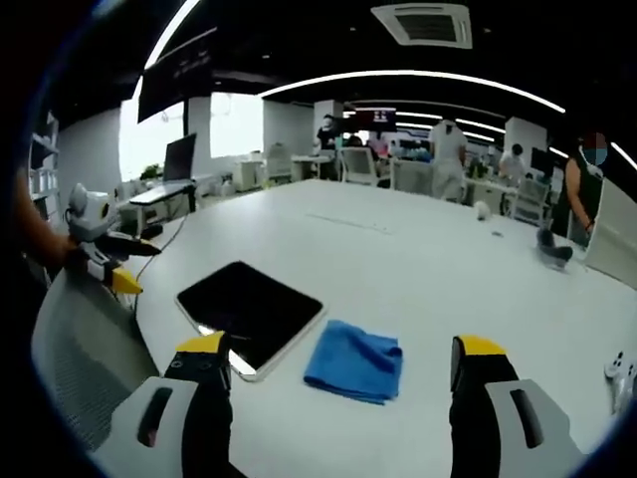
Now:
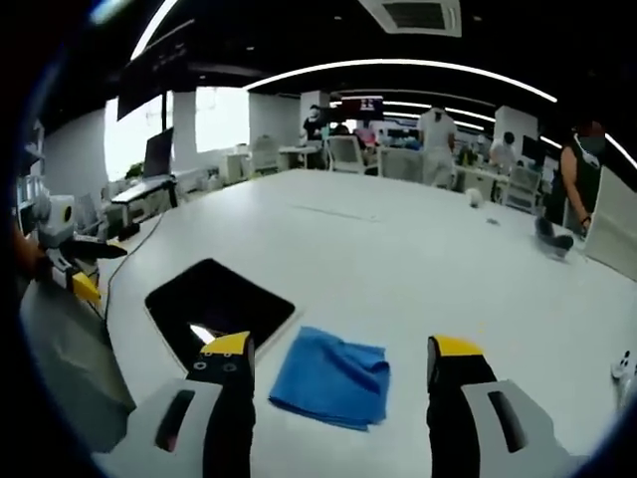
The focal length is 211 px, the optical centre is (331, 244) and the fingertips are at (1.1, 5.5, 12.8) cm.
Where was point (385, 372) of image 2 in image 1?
[398, 358]
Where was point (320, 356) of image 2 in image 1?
[346, 343]
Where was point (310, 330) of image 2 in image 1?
[336, 322]
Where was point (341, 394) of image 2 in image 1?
[363, 374]
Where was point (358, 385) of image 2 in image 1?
[377, 367]
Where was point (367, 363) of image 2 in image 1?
[385, 348]
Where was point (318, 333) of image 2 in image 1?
[343, 325]
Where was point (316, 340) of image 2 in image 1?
[341, 330]
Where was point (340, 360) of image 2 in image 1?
[363, 346]
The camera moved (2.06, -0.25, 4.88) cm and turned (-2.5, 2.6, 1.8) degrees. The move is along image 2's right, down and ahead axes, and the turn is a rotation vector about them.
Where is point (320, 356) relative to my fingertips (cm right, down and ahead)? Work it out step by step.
Match in image 1: (346, 343)
Lens distortion: small
With the camera's turn undone = (346, 343) rotated by (2.5, -2.6, -1.8) degrees = (339, 331)
Disparity in y = 331 - 356 = -25 px
Pixels from centre = 331 - 244 = 87 px
Depth = (focal length × move down - pixels from centre × move ahead) / disparity = (211 × (-0.25) - 87 × 4.88) / (-25) = (-52.75 - 424.56) / (-25) = -477.31 / (-25) = 19.1 cm
Right of the camera ≈ -1.1 cm
Down from the camera ≈ 11.2 cm
Offset = (right, down, depth) - fingertips = (-1.1, 11.2, 19.1) - (1.1, 5.5, 12.8) = (-2.2, 5.7, 6.3) cm
Between the fingers? no
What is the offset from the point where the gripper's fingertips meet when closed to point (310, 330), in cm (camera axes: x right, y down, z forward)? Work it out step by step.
Match in image 1: (336, 322)
Lens distortion: too large to triangulate
Estimated depth ≈ 21.3 cm
Right of the camera ≈ -2.4 cm
Down from the camera ≈ 9.2 cm
Offset = (right, down, depth) - fingertips = (-2.4, 9.2, 21.3) - (1.1, 5.5, 12.8) = (-3.5, 3.7, 8.5) cm
Between the fingers? no
